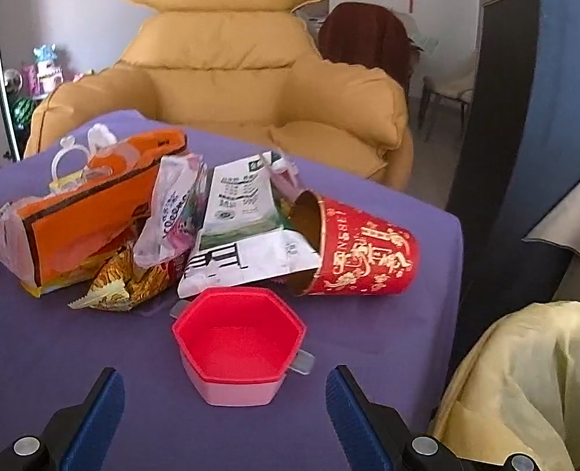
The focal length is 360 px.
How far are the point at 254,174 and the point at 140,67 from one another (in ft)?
2.696

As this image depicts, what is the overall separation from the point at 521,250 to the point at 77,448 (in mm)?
668

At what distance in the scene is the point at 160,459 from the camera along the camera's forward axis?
0.146 meters

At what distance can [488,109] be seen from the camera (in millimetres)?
693

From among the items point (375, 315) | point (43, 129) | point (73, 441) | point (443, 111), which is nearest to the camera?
point (73, 441)

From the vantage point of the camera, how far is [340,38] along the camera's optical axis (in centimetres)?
184.6

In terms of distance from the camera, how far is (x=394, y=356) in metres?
0.226

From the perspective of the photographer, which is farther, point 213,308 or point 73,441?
point 213,308

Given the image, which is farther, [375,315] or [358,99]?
[358,99]

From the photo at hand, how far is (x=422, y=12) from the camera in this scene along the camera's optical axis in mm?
3402

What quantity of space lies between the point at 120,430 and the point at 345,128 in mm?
625

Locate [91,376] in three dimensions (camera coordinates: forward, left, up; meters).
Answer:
(0.177, 0.114, -0.081)

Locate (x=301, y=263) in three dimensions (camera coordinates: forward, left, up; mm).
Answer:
(214, -7, -16)

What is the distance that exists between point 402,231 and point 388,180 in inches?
16.52

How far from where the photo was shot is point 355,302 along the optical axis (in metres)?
0.263

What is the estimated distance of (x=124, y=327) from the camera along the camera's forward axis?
21.2cm

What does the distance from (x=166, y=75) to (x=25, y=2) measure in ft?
5.525

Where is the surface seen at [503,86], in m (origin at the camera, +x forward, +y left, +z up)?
(0.581, -0.424, 0.297)

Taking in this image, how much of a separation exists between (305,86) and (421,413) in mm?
735

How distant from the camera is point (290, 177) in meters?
0.270

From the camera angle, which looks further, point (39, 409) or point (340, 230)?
point (340, 230)

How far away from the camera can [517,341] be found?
0.729ft

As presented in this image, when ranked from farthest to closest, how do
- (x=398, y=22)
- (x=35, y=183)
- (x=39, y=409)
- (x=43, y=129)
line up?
(x=398, y=22), (x=43, y=129), (x=35, y=183), (x=39, y=409)
